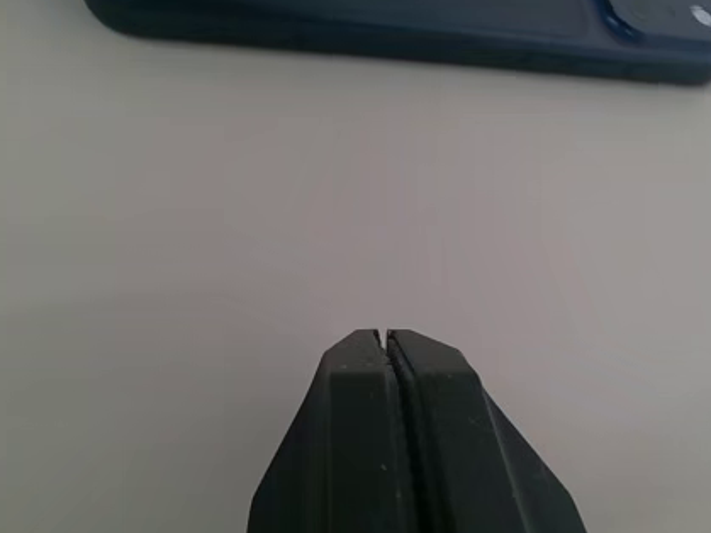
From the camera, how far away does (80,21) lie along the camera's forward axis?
13.1 centimetres

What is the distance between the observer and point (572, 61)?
0.17 meters

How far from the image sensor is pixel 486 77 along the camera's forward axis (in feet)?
0.54

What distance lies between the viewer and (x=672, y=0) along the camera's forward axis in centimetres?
19.6

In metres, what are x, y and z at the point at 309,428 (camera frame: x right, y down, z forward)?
(-0.005, 0.017, 0.069)

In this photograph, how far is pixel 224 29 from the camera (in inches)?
5.46

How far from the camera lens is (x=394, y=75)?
0.15 metres

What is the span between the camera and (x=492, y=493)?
60 mm

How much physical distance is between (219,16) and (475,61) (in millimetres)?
62

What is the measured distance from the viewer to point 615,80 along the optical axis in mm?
182

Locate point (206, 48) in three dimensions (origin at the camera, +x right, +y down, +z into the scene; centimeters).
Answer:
(-3.1, -4.4, 13.8)

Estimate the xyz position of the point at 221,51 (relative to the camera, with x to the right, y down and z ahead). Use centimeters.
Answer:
(-2.8, -4.4, 13.8)

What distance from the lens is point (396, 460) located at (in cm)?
6.3
